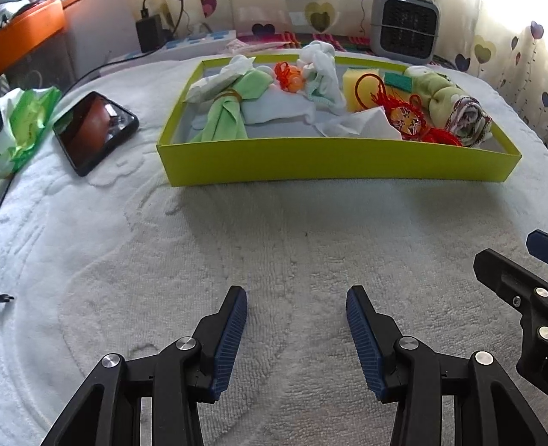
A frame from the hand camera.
measured depth of point x=437, y=177 = 0.166 m.
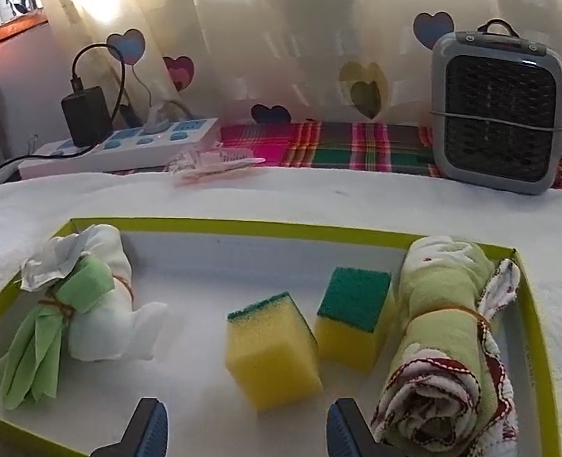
measured depth of point x=497, y=114 = 0.313 m.
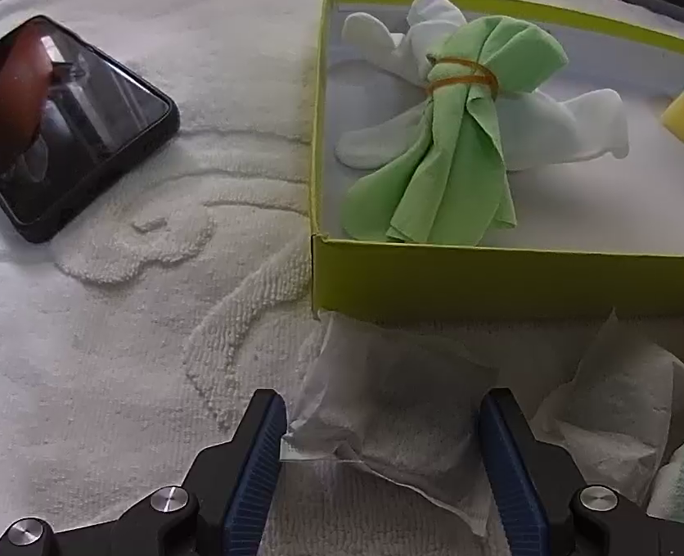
measured depth of point x=473, y=254 = 0.111 m.
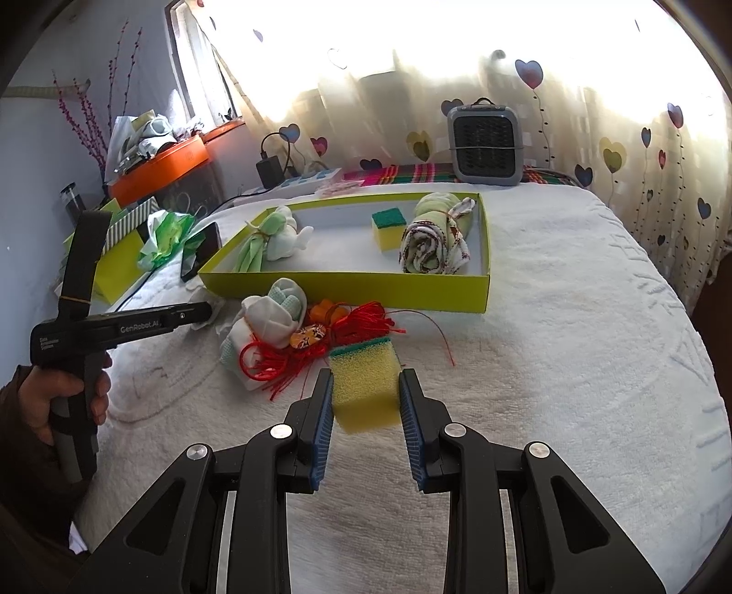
measured depth of point x=438, y=523 = 0.099 m.
